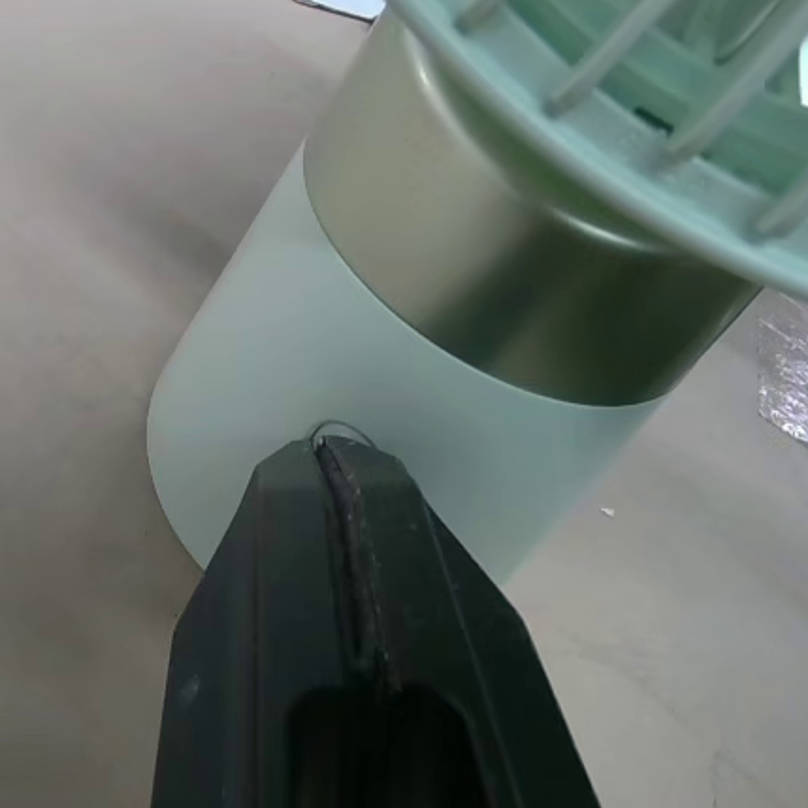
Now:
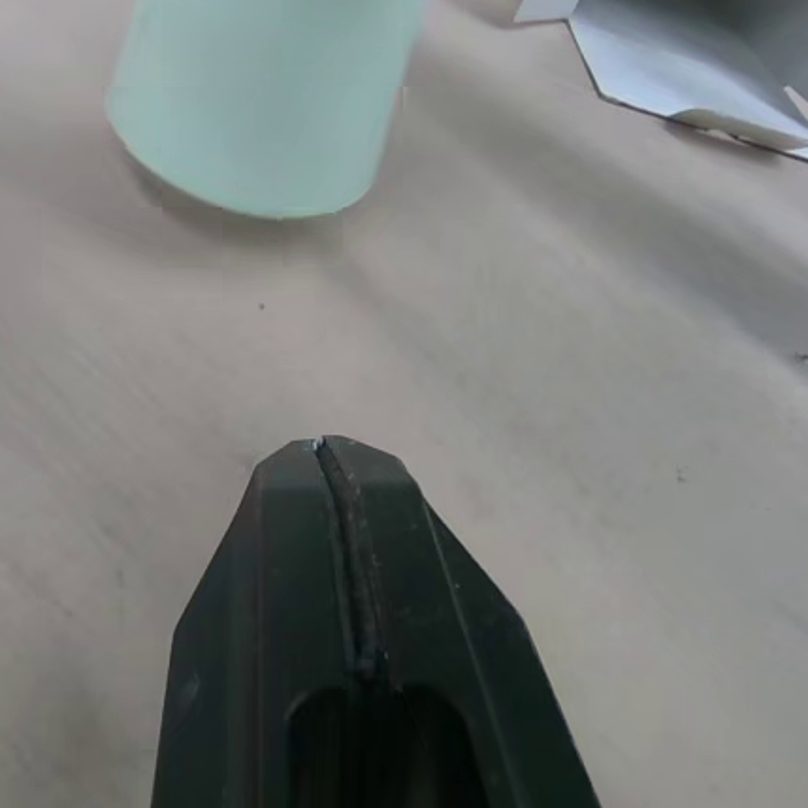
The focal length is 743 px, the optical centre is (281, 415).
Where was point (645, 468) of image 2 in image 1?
hidden
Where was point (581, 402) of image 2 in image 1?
hidden
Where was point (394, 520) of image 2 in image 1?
on the gripper
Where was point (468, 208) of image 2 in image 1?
[133, 159]
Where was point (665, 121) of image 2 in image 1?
[367, 23]
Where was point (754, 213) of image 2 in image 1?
hidden
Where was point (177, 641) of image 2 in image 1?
on the gripper
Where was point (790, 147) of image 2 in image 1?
hidden
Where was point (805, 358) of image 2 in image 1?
hidden
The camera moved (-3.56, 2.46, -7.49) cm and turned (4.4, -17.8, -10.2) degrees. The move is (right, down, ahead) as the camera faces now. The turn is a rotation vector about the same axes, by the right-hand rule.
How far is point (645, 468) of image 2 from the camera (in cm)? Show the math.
Match in image 1: hidden, so can't triangulate
Depth ≈ 21.4 cm
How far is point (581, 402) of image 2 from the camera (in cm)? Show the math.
Match in image 1: hidden, so can't triangulate
Depth ≈ 22.5 cm
